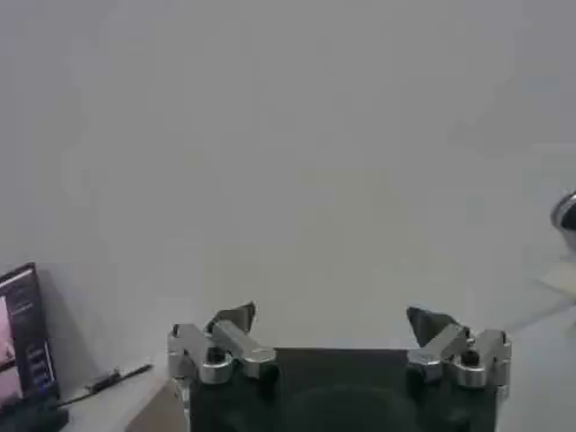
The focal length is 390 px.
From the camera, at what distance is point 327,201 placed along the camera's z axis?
2.043ft

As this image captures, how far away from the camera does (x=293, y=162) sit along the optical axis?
2.036ft

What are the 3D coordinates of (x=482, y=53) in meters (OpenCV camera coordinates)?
(0.293, -0.244, 0.560)

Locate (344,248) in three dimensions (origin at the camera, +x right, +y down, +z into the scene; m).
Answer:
(0.094, 0.053, 0.632)

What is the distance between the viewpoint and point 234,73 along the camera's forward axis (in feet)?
2.006

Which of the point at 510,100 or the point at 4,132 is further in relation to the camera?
the point at 4,132

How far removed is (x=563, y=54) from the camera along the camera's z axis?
54.5 centimetres

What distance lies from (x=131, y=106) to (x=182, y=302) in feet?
1.111

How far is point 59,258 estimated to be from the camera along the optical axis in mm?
706

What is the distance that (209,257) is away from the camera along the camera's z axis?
66.7 cm

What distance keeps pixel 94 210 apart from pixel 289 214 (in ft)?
1.101

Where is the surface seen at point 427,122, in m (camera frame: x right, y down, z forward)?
(0.216, -0.144, 0.583)

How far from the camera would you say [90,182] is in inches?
26.53

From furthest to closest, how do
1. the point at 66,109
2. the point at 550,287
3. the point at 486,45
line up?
1. the point at 66,109
2. the point at 486,45
3. the point at 550,287

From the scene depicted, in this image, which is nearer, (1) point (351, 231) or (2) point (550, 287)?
(2) point (550, 287)

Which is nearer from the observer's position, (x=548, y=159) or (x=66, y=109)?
(x=548, y=159)

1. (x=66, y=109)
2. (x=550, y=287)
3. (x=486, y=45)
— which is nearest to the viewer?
(x=550, y=287)

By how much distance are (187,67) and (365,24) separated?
0.934ft

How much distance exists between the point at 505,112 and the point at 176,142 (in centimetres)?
51.8

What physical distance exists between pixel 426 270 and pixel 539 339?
18.9 cm

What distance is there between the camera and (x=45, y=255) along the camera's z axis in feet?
2.326

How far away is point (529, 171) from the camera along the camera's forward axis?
573mm

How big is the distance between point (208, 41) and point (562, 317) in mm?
698
